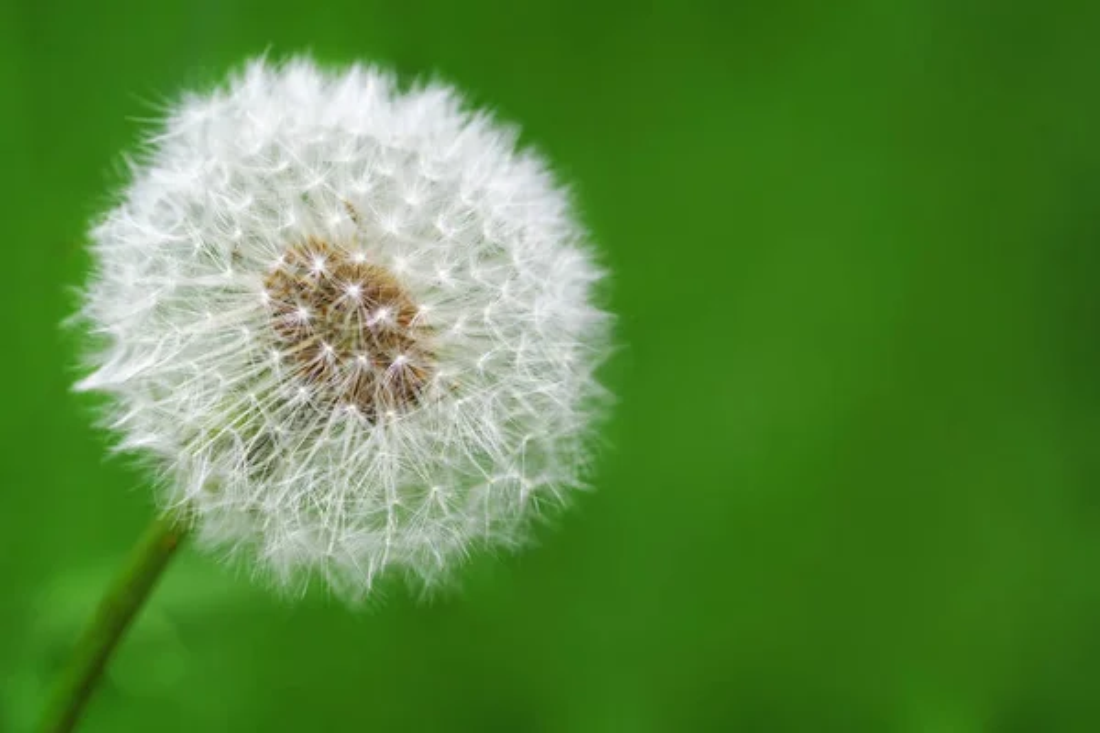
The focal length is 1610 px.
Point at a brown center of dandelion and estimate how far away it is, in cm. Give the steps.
Pixel: (349, 330)
Opposite edges: (283, 255), (413, 405)
Size in pixels = √((413 − 283)² + (405 − 255)²) = 198 px
Physical size ≈ 1.6 cm
Distance from the camera = focal length × physical size ÷ size in pixels = 1610 × 1.6 ÷ 198 = 13.0 cm
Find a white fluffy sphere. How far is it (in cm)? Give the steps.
Pixel: (347, 327)
Opposite edges: (167, 118), (523, 536)
Size in pixels = √((523 − 167)² + (536 − 118)²) = 549 px
Physical size ≈ 4.4 cm
Distance from the camera = focal length × physical size ÷ size in pixels = 1610 × 4.4 ÷ 549 = 12.9 cm
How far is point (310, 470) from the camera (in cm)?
12.4
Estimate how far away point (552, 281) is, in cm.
13.4
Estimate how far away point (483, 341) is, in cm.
13.1
